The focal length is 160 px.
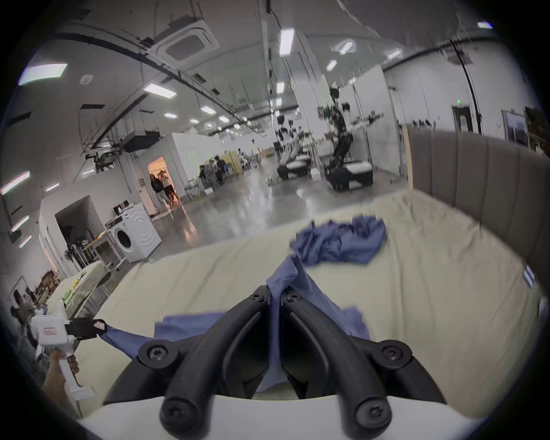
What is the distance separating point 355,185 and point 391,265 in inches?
79.94

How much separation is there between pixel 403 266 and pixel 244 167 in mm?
7385

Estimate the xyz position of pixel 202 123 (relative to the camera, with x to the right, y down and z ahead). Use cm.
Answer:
(-351.9, -470.4, 650.4)

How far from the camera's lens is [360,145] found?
295.3cm

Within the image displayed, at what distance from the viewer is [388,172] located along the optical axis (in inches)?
90.70

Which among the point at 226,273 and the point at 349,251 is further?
the point at 226,273

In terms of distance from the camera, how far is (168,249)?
2269 mm

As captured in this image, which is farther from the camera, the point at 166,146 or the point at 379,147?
the point at 166,146

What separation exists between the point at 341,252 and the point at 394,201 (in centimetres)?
49.2

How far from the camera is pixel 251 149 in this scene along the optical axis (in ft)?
23.05

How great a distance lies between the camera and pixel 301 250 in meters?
0.54

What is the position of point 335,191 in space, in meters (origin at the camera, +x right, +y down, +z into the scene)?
(0.931, -0.444, 2.353)

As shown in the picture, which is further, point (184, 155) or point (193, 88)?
point (184, 155)

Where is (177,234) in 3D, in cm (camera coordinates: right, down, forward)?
(-189.3, 27.2, 282.1)

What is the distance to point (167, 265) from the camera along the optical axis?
0.77m

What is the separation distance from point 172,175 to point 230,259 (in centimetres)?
736.4

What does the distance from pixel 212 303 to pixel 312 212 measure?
1678mm

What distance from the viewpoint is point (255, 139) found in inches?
271.91

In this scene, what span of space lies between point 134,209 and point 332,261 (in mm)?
3008

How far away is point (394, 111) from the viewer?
5.022ft

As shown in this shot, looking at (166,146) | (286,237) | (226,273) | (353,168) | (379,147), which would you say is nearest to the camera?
(226,273)

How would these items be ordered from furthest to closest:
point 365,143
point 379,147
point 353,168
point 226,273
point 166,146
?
point 166,146
point 365,143
point 379,147
point 353,168
point 226,273

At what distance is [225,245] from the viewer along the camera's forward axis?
0.79 metres
